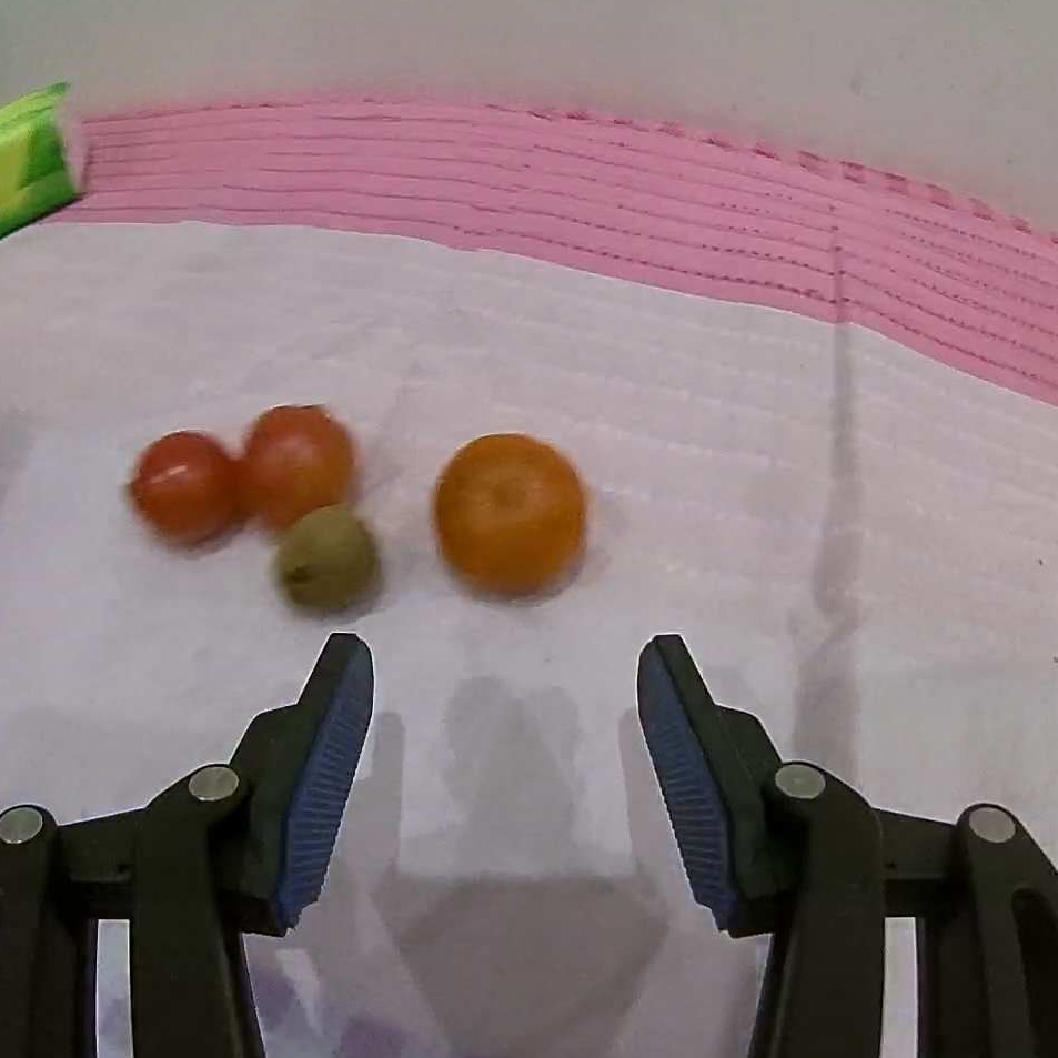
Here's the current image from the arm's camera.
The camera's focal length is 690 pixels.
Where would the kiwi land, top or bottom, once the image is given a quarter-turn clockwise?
top
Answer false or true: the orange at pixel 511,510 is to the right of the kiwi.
true
